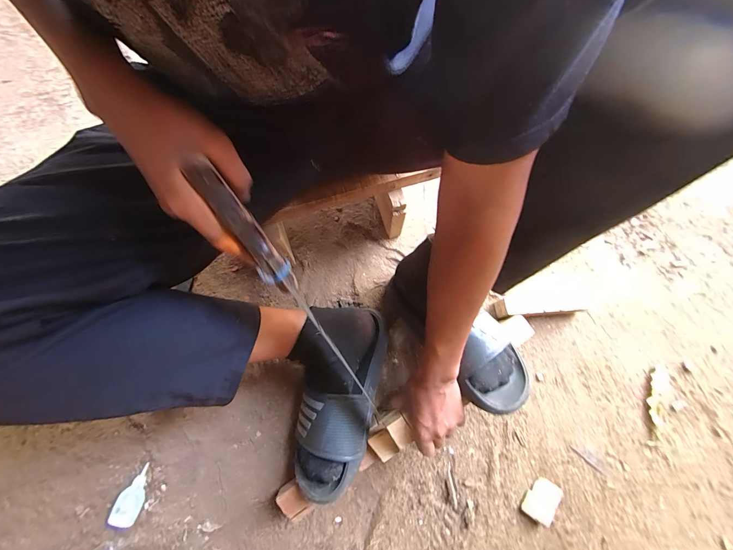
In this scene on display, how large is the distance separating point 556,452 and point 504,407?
0.203 metres

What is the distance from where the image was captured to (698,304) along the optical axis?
598 millimetres

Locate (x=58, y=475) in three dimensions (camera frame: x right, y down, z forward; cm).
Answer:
(-46.9, 30.4, 47.5)

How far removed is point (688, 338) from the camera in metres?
0.569

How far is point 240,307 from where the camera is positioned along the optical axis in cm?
37.9

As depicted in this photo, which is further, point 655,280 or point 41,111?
point 41,111

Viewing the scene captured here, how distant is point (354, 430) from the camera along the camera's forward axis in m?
0.418

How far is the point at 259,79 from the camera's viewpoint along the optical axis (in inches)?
10.04

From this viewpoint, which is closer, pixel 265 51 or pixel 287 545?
pixel 265 51

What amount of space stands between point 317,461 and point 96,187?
39.2 cm

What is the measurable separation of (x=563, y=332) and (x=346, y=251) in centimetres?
41.2

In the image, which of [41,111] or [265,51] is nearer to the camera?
[265,51]

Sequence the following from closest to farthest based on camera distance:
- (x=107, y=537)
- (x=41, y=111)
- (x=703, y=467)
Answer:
(x=107, y=537)
(x=703, y=467)
(x=41, y=111)

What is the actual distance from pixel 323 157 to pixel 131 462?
1.806ft

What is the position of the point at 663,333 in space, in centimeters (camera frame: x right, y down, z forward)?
(53.8, 10.6, 57.1)

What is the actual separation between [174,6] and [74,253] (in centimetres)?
21.3

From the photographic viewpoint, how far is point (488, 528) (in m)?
0.468

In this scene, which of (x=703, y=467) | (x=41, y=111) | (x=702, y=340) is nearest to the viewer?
(x=703, y=467)

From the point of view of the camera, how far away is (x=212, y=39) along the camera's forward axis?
0.220m

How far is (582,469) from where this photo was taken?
49.2 centimetres

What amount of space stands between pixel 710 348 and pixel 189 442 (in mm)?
911

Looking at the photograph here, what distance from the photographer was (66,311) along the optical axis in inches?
10.34

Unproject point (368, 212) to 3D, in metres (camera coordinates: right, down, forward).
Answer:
(0.003, -0.120, 0.605)
